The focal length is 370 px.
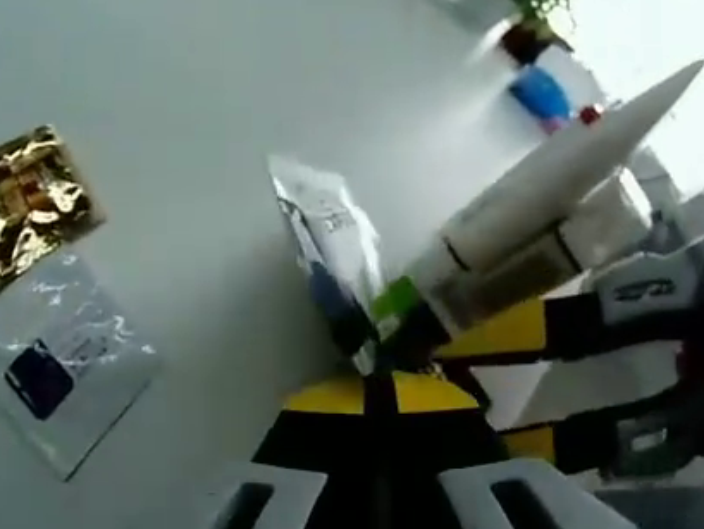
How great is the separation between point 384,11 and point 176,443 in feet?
1.752

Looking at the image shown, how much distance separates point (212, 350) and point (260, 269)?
0.143 ft

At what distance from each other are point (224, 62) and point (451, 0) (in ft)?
3.030

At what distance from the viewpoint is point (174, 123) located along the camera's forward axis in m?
0.166

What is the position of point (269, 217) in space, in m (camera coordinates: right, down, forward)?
(-0.040, -0.022, 0.173)

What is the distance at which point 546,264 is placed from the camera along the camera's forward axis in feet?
0.513

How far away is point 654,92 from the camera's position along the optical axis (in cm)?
8.7

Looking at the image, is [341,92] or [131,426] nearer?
[131,426]

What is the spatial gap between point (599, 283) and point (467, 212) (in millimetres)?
79

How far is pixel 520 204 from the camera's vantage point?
15.0 centimetres

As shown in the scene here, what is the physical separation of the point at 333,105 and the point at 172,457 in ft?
0.769

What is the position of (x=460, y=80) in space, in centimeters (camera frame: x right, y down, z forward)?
(14.6, -24.5, 43.1)

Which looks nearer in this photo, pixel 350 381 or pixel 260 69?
pixel 350 381

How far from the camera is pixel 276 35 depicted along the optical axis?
0.251 m

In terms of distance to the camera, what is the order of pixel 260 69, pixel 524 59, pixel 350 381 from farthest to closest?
1. pixel 524 59
2. pixel 260 69
3. pixel 350 381

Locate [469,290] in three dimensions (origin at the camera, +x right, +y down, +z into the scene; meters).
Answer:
(0.062, 0.015, 0.188)

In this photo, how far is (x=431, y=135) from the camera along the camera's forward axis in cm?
29.9

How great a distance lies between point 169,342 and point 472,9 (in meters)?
0.982

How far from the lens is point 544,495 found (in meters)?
0.048

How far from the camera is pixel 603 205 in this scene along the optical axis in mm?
131

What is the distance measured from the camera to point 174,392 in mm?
117

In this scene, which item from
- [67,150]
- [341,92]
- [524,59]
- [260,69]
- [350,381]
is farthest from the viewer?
[524,59]

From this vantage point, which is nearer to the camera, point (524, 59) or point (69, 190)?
point (69, 190)
